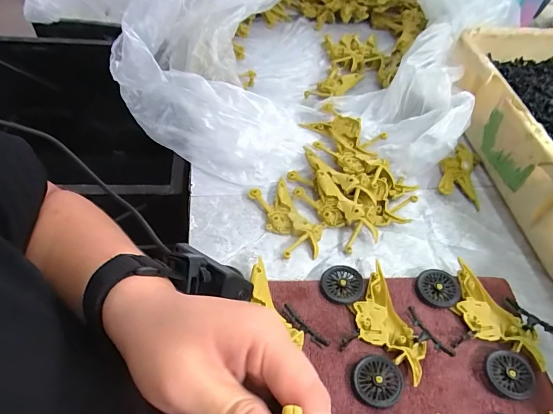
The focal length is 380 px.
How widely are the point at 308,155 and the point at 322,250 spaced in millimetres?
121

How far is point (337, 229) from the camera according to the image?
0.399m

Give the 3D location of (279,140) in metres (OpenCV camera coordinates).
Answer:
(0.003, -0.076, 0.437)

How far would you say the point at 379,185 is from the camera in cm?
41.6

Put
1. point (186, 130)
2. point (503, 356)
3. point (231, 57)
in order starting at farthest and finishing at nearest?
point (231, 57) → point (186, 130) → point (503, 356)

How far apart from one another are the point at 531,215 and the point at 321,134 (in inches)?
9.59

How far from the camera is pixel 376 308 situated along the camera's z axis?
33.4cm

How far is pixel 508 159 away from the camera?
43.0 centimetres

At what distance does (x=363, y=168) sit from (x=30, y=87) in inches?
31.43

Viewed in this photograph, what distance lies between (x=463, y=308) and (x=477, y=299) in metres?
0.018

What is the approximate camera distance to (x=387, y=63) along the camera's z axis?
596 millimetres

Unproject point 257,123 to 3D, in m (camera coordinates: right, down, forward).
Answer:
(-0.020, -0.092, 0.418)

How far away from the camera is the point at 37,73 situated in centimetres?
82.7

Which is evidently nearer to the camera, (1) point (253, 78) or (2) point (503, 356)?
(2) point (503, 356)

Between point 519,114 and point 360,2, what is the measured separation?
0.395m

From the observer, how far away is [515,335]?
0.327 meters

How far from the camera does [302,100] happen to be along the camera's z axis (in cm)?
50.3

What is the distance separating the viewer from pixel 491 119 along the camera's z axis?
0.455 metres

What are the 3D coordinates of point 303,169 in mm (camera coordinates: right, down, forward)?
(31, -43, 440)

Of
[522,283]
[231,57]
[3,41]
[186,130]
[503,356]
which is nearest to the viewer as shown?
[503,356]

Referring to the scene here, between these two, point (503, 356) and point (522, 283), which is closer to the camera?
point (503, 356)

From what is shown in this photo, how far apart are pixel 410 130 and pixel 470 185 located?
9.3 cm

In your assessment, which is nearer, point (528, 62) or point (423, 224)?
point (423, 224)
